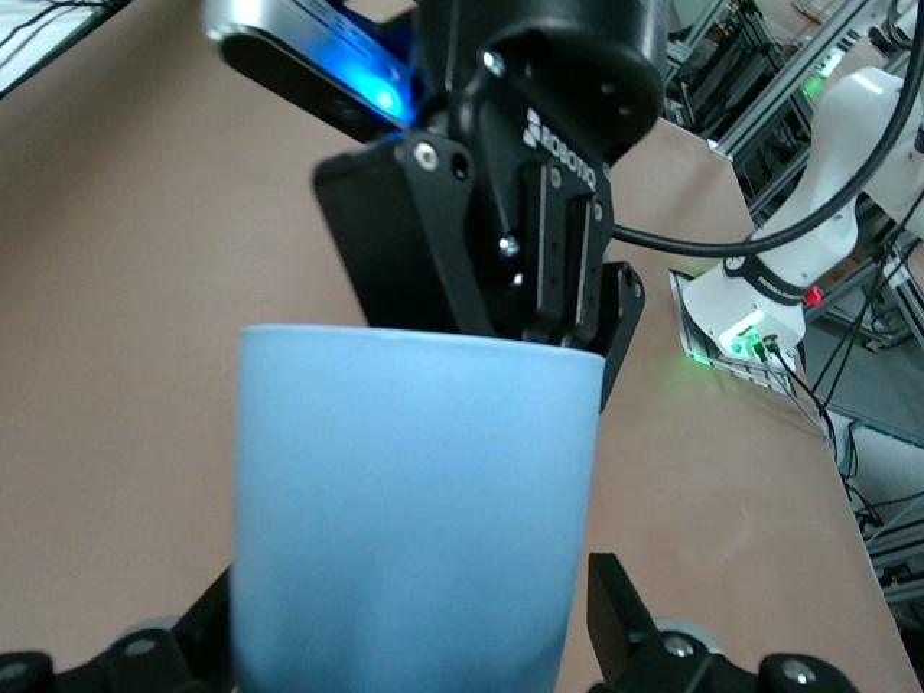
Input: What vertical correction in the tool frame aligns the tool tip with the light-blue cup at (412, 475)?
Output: 4.7 cm up
